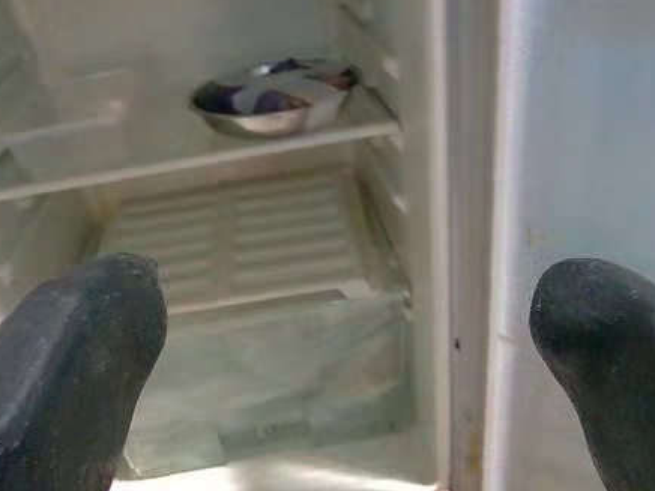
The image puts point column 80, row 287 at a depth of 3.0 inches.
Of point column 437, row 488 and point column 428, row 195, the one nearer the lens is point column 428, row 195.
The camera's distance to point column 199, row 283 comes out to 24.6 inches.
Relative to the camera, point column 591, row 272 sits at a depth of 3.5 inches.
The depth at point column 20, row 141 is 19.3 inches.
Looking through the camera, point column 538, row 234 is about 13.3 inches away.
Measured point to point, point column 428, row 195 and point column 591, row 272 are 14.5 inches apart.
